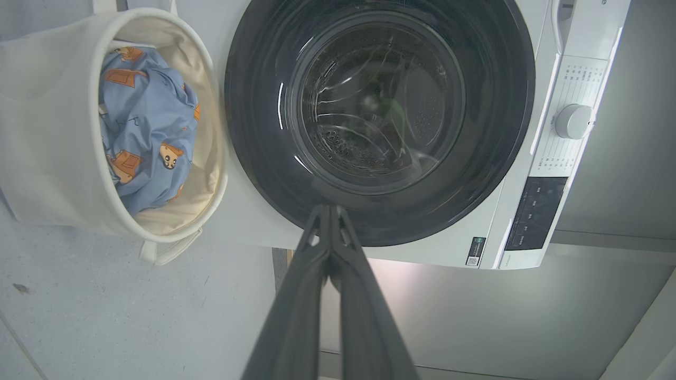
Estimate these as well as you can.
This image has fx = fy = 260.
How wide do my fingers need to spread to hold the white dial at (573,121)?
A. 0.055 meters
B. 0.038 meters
A

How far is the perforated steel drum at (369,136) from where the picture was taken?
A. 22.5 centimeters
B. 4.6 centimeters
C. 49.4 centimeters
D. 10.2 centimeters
C

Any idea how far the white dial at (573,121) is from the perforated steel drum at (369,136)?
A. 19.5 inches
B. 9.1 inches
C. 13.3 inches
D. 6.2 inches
C

